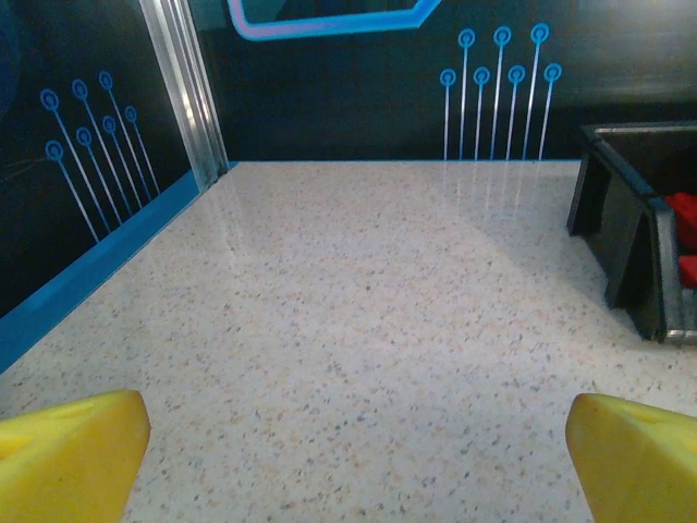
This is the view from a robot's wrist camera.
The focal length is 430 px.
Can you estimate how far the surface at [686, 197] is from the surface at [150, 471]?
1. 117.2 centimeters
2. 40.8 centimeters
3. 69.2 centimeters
2. 40.8 centimeters

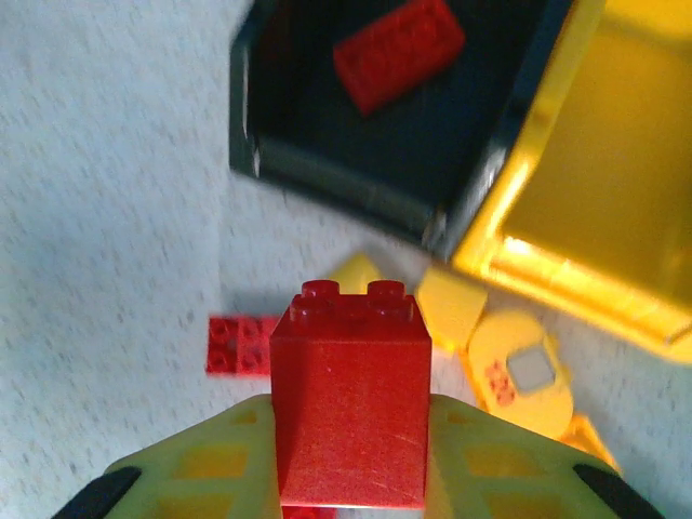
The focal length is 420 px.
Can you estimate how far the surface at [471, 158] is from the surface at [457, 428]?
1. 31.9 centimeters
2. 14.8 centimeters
2. 14.8 centimeters

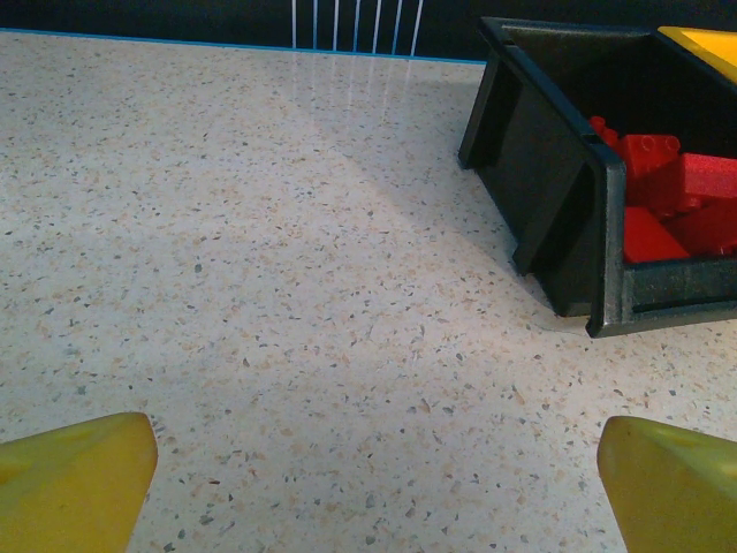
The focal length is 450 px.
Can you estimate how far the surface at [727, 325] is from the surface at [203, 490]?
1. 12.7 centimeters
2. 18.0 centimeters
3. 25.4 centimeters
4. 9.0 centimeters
3. 25.4 centimeters

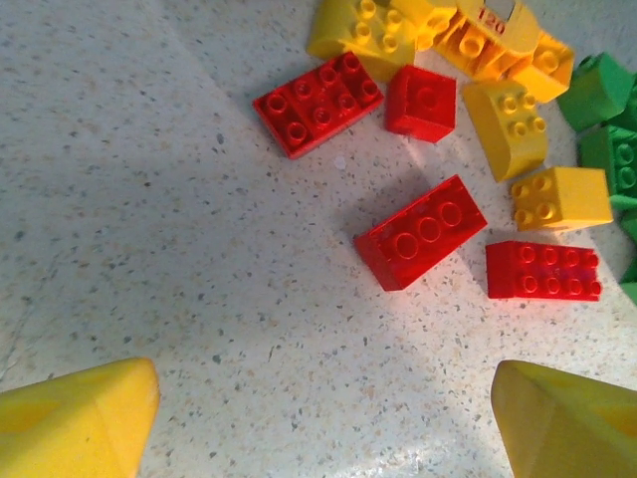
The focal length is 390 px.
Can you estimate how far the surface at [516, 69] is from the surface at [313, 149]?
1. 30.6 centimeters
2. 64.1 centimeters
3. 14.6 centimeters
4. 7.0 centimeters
3. 14.6 centimeters

